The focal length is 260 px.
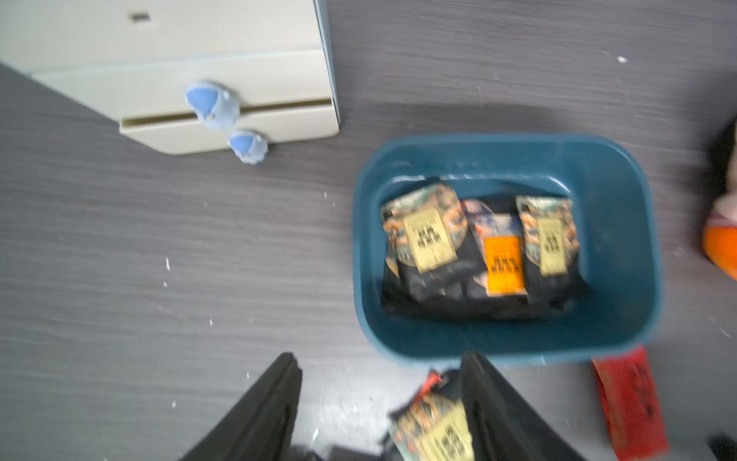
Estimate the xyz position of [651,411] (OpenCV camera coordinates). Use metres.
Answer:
(0.265, 0.167, 0.244)

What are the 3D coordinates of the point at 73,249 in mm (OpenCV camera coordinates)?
(-281, 23, 241)

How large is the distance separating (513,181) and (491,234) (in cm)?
6.6

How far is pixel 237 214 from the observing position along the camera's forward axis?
0.253m

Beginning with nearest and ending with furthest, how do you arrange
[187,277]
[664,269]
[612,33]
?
1. [187,277]
2. [664,269]
3. [612,33]

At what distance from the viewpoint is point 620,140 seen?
289 millimetres

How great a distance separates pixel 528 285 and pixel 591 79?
0.242m

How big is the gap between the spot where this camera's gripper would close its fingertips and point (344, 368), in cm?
17.0

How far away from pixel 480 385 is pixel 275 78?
0.658 ft

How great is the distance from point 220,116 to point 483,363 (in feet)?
0.673

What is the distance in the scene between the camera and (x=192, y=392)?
23.4cm

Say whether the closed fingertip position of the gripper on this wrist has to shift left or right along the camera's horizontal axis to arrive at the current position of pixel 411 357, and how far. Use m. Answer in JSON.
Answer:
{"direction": "right", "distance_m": 0.028}

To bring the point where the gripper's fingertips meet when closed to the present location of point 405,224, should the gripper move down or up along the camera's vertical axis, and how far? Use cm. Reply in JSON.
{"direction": "up", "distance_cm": 5.0}

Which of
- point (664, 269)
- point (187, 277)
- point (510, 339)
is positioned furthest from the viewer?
point (664, 269)

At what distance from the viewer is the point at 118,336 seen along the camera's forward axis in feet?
0.774

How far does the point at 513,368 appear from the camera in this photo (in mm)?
254

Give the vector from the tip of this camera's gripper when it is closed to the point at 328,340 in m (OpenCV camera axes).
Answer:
(-0.042, 0.054, 0.150)

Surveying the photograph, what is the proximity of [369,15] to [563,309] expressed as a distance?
34.8 cm

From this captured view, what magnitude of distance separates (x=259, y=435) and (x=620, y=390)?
0.332m

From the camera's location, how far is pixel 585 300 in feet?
0.815

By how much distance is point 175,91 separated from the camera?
0.173 metres

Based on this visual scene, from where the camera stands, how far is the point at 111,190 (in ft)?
0.816

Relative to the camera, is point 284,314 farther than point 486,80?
No

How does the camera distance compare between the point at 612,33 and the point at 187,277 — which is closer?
the point at 187,277

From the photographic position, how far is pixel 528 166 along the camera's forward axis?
0.855 feet

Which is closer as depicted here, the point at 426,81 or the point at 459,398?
the point at 459,398

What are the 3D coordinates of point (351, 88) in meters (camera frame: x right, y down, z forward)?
(-0.023, -0.135, 0.275)
